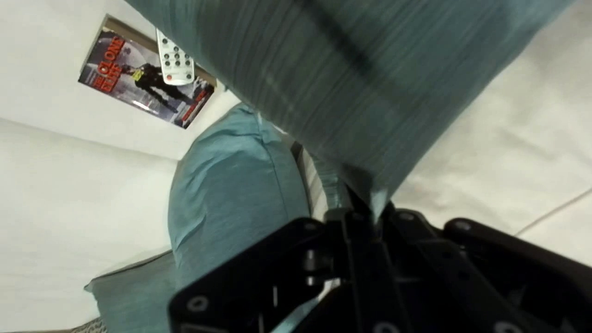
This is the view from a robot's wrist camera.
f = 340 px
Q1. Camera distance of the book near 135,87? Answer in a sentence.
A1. In camera coordinates, the book near 135,87 has a depth of 52 centimeters.

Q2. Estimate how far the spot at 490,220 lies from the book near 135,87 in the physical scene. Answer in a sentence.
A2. Going straight from the book near 135,87 to the spot at 490,220 covers 53 centimeters.

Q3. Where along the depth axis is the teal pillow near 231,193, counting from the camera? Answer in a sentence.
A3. Looking through the camera, the teal pillow near 231,193 is about 59 centimeters away.

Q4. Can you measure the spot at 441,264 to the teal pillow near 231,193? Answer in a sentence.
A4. The straight-line distance between the spot at 441,264 and the teal pillow near 231,193 is 52 centimeters.

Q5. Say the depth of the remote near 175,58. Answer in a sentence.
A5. The remote near 175,58 is at a depth of 49 centimeters.

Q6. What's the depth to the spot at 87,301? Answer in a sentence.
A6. The camera sees the spot at 87,301 at a depth of 101 centimeters.

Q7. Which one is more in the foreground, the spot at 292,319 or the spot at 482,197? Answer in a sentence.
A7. Between the spot at 292,319 and the spot at 482,197, the one that comes first in depth is the spot at 292,319.

